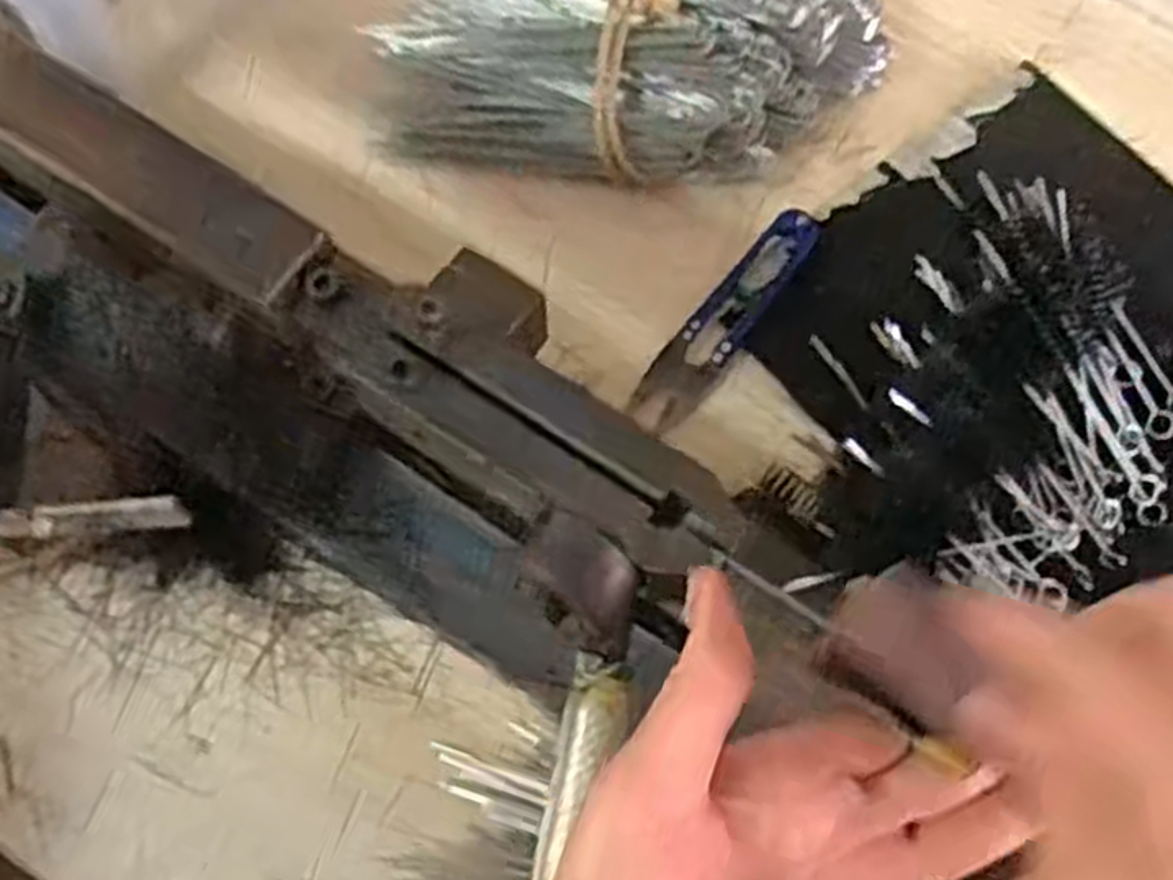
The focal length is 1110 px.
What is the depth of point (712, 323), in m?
0.47
